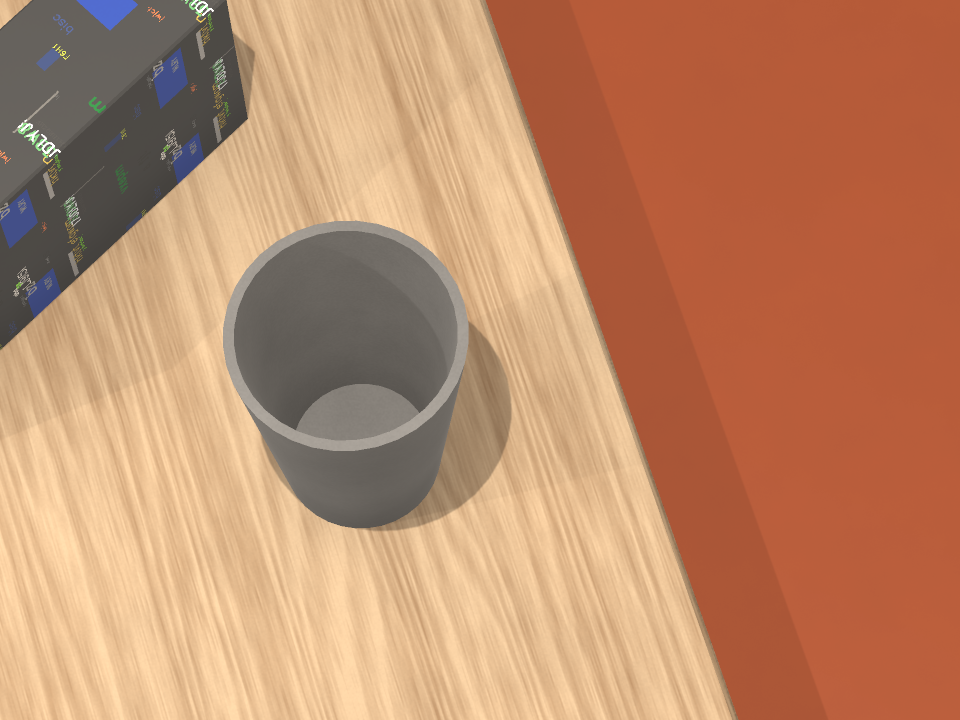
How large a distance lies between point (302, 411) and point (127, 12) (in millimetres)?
130

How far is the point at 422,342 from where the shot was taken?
42.01 inches

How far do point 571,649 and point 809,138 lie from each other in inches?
42.92

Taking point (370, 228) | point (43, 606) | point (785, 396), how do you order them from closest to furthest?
point (370, 228)
point (43, 606)
point (785, 396)

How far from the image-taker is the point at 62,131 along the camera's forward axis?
1.053 meters

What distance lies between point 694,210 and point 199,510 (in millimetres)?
1055

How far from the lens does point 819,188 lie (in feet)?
7.002

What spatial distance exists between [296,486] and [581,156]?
108.3 cm

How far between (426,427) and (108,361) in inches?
5.70

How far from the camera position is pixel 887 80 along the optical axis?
2157 mm

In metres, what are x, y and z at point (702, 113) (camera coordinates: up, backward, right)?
(0.141, -2.151, 0.127)

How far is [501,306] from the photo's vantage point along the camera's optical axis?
44.27 inches

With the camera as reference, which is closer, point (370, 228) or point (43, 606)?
point (370, 228)

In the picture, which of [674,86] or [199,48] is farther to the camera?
[674,86]

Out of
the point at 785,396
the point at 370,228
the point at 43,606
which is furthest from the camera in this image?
the point at 785,396

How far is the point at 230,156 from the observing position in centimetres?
114.3

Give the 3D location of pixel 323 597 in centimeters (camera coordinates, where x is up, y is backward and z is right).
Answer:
(-6.9, -109.4, -4.6)

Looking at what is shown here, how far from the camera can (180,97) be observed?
109.2 centimetres

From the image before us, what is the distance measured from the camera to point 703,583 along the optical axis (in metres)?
2.055

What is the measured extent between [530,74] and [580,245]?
0.360 feet

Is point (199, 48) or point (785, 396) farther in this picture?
point (785, 396)

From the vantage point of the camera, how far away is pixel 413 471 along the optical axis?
1.053m

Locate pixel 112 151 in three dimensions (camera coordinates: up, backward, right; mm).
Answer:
(60, -1081, -106)
